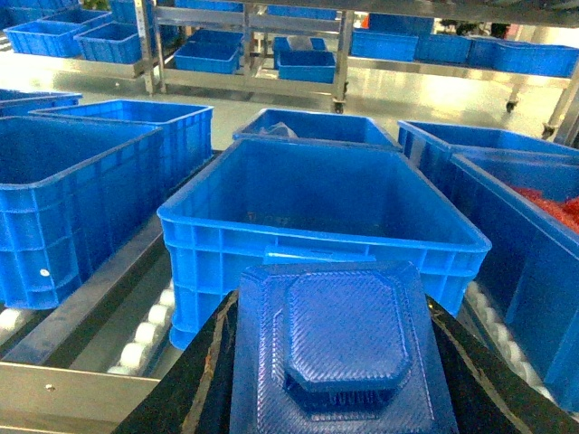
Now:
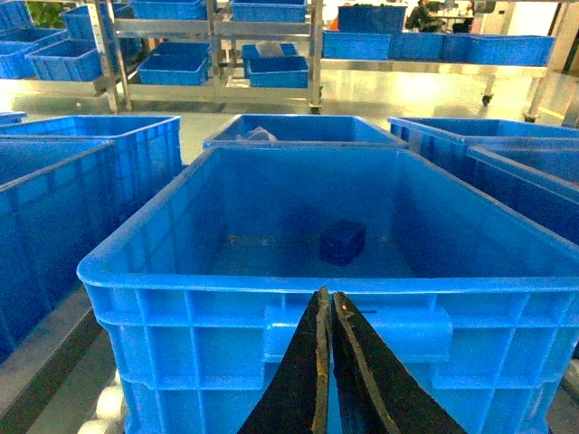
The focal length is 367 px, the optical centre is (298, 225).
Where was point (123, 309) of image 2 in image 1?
[181, 238]
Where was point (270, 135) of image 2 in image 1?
[289, 130]
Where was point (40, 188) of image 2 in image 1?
[112, 161]
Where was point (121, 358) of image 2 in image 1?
[176, 271]
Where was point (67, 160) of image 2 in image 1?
[130, 141]
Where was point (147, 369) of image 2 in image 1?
[192, 278]
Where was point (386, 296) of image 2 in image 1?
[338, 243]
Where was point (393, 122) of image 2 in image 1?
[401, 126]
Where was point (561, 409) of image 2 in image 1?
hidden
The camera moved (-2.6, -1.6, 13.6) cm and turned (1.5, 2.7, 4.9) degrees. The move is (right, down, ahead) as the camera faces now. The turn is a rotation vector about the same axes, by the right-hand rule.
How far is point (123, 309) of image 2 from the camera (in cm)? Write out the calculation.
In image 1: (181, 238)
Lens distortion: small
With the camera's turn undone = (181, 238) rotated by (-1.5, -2.7, -4.9) degrees = (163, 259)
Disparity in y = 259 − 309 = -50 px
Pixels from centre = 259 − 225 = 34 px
Depth = (focal length × move down − pixels from centre × move ahead) ÷ disparity = (367 × (-1.6) − 34 × 13.6) ÷ (-50) = (-587.2 − 462.4) ÷ (-50) = -1049.6 ÷ (-50) = 21.0 cm
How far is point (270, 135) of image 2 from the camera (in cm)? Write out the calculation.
In image 1: (289, 130)
Lens distortion: small
With the camera's turn undone = (289, 130) rotated by (-1.5, -2.7, -4.9) degrees = (264, 142)
Disparity in y = 142 − 135 = 7 px, too small to triangulate
Depth by eye ≈ 83.0 cm
